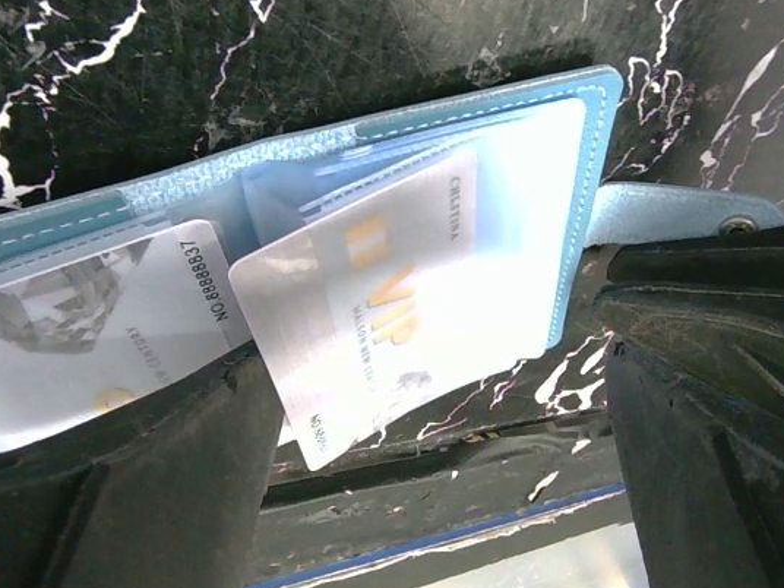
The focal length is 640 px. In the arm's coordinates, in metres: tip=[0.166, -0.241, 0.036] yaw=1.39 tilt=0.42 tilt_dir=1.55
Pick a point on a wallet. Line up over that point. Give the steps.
Wallet: at (40, 310)
Spot straight below the gripper: (422, 312)
Gap right in the image ≈ -0.075 m
Gap up in the image ≈ 0.029 m
Image right, in the arm's axes = (cos(yaw), sin(yaw)) = (cos(1.39), sin(1.39)) = (0.180, 0.984)
Image up, in the arm's axes = (-sin(yaw), cos(yaw)) = (-0.984, 0.180)
Move = gap right · image right + gap up · image up = -0.075 · (0.180, 0.984) + 0.029 · (-0.984, 0.180) = (-0.042, -0.069) m
Target = tip + move = (0.166, -0.241) + (-0.042, -0.069) = (0.124, -0.310) m
Length of the move = √((-0.042)² + (-0.069)²) = 0.081 m
Lined up before the move (within 0.02 m)? 0.081 ≥ 0.02, so no
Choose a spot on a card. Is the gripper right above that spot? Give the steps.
Card: at (37, 351)
Spot straight below the gripper: (422, 312)
Gap right in the image ≈ -0.080 m
Gap up in the image ≈ 0.019 m, ignoring height (the point only appears below the landing spot because of the viewpoint)
Image right, in the arm's axes = (cos(yaw), sin(yaw)) = (cos(1.39), sin(1.39)) = (0.180, 0.984)
Image up, in the arm's axes = (-sin(yaw), cos(yaw)) = (-0.984, 0.180)
Move = gap right · image right + gap up · image up = -0.080 · (0.180, 0.984) + 0.019 · (-0.984, 0.180) = (-0.033, -0.075) m
Target = tip + move = (0.166, -0.241) + (-0.033, -0.075) = (0.133, -0.316) m
Length of the move = √((-0.033)² + (-0.075)²) = 0.082 m
Lined up (within 0.02 m)? 0.082 ≥ 0.02, so no
